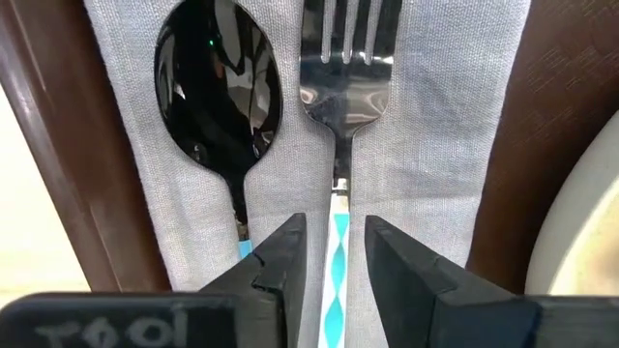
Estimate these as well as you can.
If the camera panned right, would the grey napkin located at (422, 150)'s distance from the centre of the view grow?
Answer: no
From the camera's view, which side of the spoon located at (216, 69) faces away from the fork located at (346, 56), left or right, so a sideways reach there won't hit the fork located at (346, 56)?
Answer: left
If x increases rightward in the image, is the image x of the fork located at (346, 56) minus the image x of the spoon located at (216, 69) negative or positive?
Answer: positive
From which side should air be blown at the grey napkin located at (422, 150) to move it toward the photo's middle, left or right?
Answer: right
